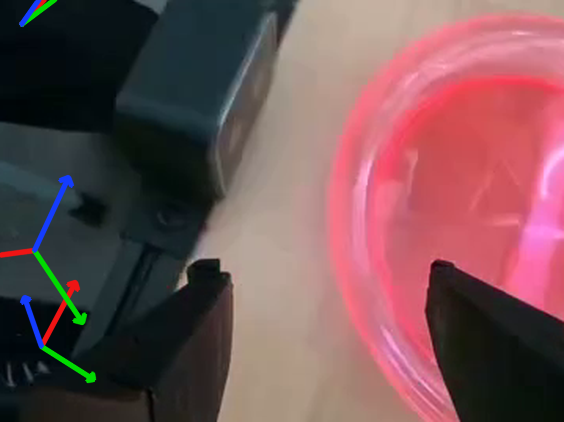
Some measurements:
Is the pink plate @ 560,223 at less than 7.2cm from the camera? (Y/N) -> N
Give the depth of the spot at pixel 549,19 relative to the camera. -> approx. 19.9cm
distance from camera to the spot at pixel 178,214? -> approx. 15.7cm
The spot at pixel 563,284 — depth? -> approx. 17.2cm
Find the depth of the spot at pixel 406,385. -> approx. 15.7cm
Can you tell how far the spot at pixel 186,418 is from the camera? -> approx. 7.3cm
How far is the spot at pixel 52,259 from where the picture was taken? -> approx. 15.4cm
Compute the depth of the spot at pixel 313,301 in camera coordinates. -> approx. 16.0cm
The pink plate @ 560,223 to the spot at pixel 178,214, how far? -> approx. 13.2cm
